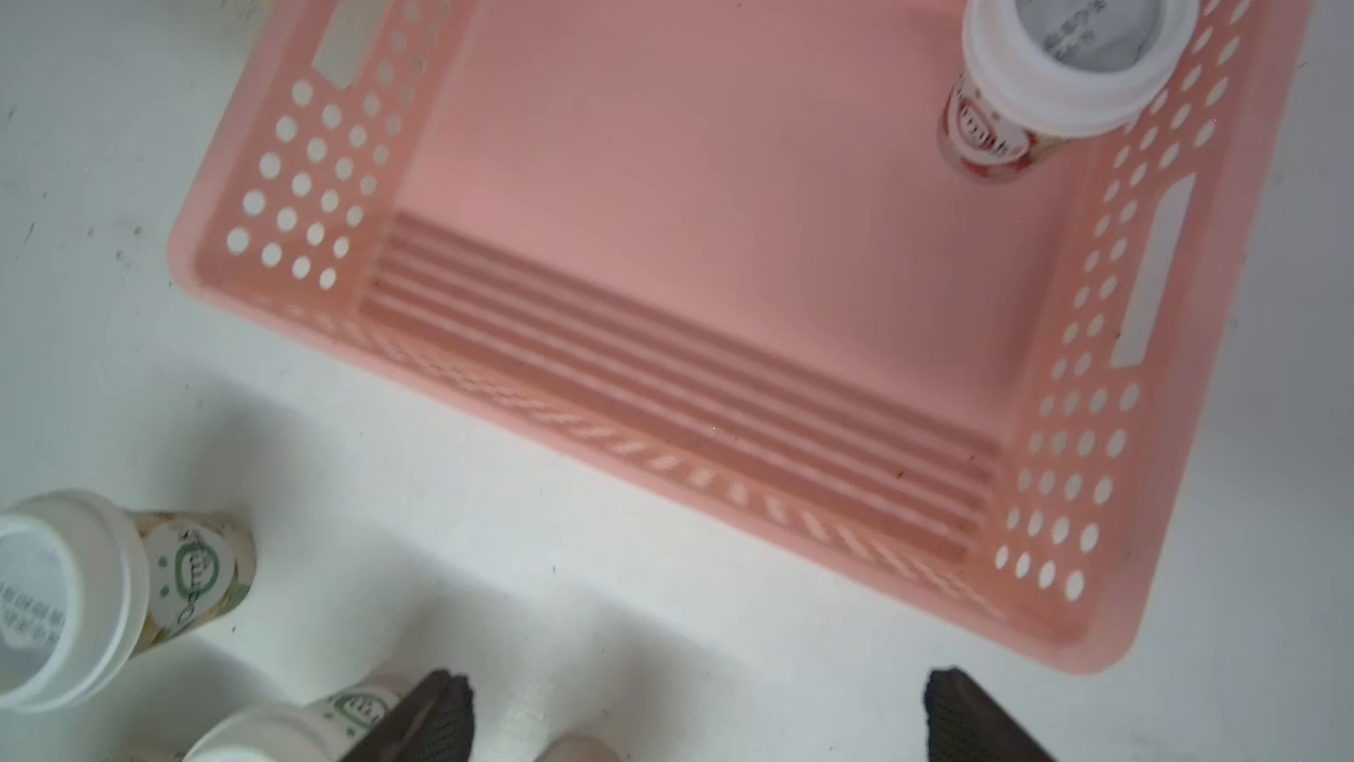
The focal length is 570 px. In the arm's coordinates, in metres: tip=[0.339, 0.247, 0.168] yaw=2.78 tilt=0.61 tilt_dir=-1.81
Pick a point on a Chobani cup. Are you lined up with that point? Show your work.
Chobani cup: pixel (69, 582)
Where the gripper would land if it went straight down: (714, 554)
Gap right in the picture ≈ -0.226 m
Gap up in the picture ≈ -0.003 m
Picture right, in the arm's axes = (cos(yaw), sin(yaw)) = (cos(2.78), sin(2.78)) = (-0.935, 0.354)
Picture up, in the arm's axes = (-sin(yaw), cos(yaw)) = (-0.354, -0.935)
Move = gap right · picture right + gap up · picture up = -0.226 · (-0.935, 0.354) + (-0.003) · (-0.354, -0.935) = (0.212, -0.077) m
Target = tip + move = (0.339, 0.247) + (0.212, -0.077) = (0.551, 0.170) m
Distance to move = √(0.212² + (-0.077)²) = 0.226 m
Lined up (within 0.02 m)? 0.226 ≥ 0.02, so no
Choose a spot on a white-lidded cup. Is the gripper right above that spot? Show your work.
White-lidded cup: pixel (1083, 1)
Where the gripper would land if it went straight down: (714, 554)
Gap right in the picture ≈ 0.131 m
Gap up in the picture ≈ 0.187 m
Picture right, in the arm's axes = (cos(yaw), sin(yaw)) = (cos(2.78), sin(2.78)) = (-0.935, 0.354)
Picture up, in the arm's axes = (-sin(yaw), cos(yaw)) = (-0.354, -0.935)
Move = gap right · picture right + gap up · picture up = 0.131 · (-0.935, 0.354) + 0.187 · (-0.354, -0.935) = (-0.189, -0.128) m
Target = tip + move = (0.339, 0.247) + (-0.189, -0.128) = (0.150, 0.119) m
Distance to move = √((-0.189)² + (-0.128)²) = 0.228 m
Lined up (within 0.02 m)? 0.228 ≥ 0.02, so no
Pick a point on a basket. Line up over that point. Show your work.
Basket: pixel (622, 212)
Where the gripper would land if it went straight down: (714, 554)
Gap right in the picture ≈ -0.044 m
Gap up in the picture ≈ 0.151 m
Picture right, in the arm's axes = (cos(yaw), sin(yaw)) = (cos(2.78), sin(2.78)) = (-0.935, 0.354)
Picture up, in the arm's axes = (-sin(yaw), cos(yaw)) = (-0.354, -0.935)
Move = gap right · picture right + gap up · picture up = -0.044 · (-0.935, 0.354) + 0.151 · (-0.354, -0.935) = (-0.012, -0.157) m
Target = tip + move = (0.339, 0.247) + (-0.012, -0.157) = (0.327, 0.090) m
Distance to move = √((-0.012)² + (-0.157)²) = 0.157 m
Lined up before the move (within 0.02 m)? 0.157 ≥ 0.02, so no
